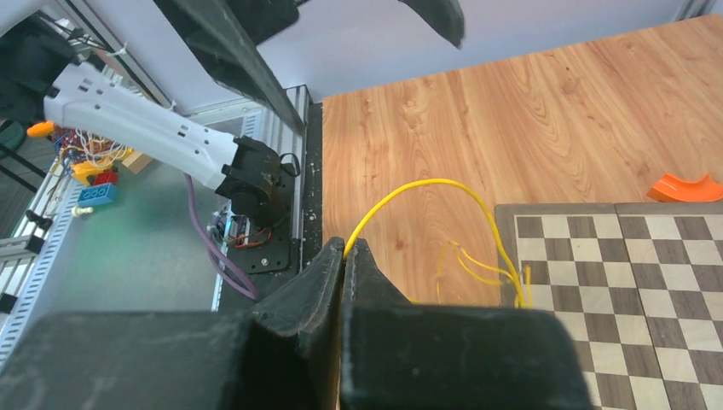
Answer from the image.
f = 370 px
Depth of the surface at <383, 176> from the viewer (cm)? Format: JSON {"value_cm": 59.7}
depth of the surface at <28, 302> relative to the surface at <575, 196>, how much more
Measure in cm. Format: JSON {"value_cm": 10.6}
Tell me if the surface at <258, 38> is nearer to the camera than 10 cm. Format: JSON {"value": false}
